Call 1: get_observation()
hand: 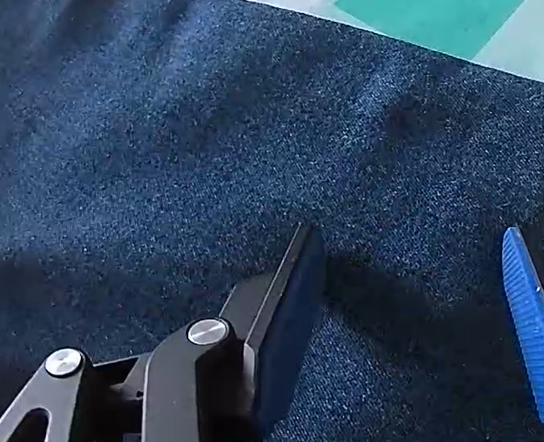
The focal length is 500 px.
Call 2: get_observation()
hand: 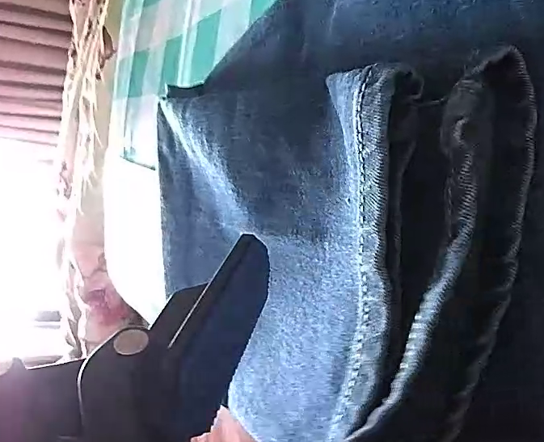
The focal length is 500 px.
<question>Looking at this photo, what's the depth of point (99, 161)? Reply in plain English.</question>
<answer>Close to 94.4 centimeters.</answer>
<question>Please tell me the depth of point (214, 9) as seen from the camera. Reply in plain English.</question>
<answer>37.4 centimeters, roughly.</answer>
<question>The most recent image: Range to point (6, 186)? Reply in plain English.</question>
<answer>About 256.1 centimeters from the camera.</answer>
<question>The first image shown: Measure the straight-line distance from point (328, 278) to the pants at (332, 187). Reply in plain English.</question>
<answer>~2.6 centimeters</answer>
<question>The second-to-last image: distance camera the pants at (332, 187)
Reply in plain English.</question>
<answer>Somewhere near 13.8 centimeters.</answer>
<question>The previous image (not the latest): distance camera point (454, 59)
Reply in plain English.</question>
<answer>About 14.1 centimeters from the camera.</answer>
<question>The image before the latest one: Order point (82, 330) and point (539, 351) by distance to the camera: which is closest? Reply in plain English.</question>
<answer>I'd say point (539, 351).</answer>
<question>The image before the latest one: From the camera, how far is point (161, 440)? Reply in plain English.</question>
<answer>Depth: 6.2 centimeters.</answer>
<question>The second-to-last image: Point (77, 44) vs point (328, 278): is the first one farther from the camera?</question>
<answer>yes</answer>
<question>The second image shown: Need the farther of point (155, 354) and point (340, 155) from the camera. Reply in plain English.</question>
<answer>I'd go with point (340, 155).</answer>
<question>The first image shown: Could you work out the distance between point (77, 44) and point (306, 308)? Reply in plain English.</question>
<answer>Looks like 15.7 centimeters.</answer>
